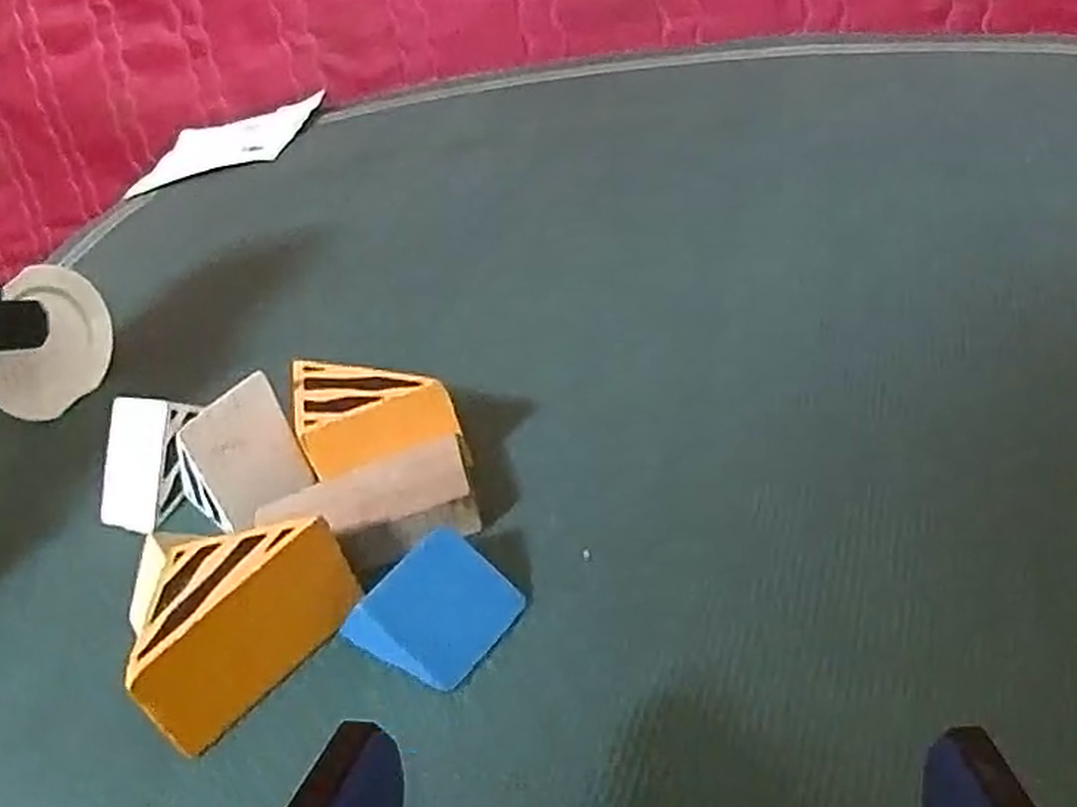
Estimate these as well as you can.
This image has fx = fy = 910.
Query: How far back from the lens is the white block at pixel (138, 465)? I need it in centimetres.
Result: About 25.2 centimeters.
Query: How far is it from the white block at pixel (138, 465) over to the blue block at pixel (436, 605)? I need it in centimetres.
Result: About 13.4 centimeters.
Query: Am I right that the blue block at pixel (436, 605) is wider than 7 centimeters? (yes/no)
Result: No.
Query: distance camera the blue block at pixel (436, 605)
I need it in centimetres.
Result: About 19.1 centimeters.
